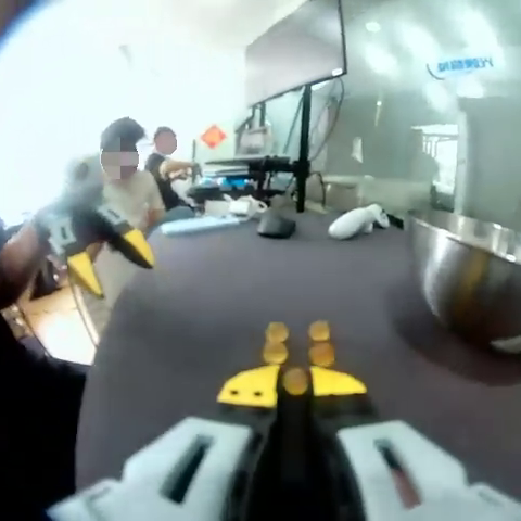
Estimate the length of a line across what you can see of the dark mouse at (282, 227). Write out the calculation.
True size ~ 6.3 cm
Edges: (261, 220), (294, 231)
Size in pixels = sqrt((294 - 261)**2 + (231 - 220)**2) = 35 px
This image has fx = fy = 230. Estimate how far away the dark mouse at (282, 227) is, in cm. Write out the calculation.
Depth = focal length * true size / size in pixels = 230 * 6.3 / 35 = 41.4 cm
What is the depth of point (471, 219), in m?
0.21
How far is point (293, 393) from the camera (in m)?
0.11
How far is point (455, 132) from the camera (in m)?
0.45
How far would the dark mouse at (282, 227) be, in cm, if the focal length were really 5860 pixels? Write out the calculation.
Depth = focal length * true size / size in pixels = 5860 * 6.3 / 35 = 1054.8 cm
